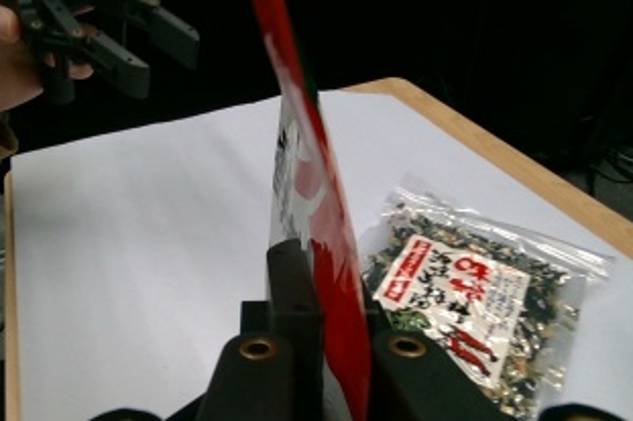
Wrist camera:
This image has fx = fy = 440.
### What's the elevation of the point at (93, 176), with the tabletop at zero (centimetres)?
It's 0.0 centimetres up.

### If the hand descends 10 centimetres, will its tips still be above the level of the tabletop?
yes

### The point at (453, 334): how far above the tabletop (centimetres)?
Its height is 1.6 centimetres.

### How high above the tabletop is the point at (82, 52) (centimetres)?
Its height is 19.3 centimetres.

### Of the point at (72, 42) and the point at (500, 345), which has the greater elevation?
The point at (72, 42) is higher.

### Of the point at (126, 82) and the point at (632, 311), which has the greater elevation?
It's the point at (126, 82).

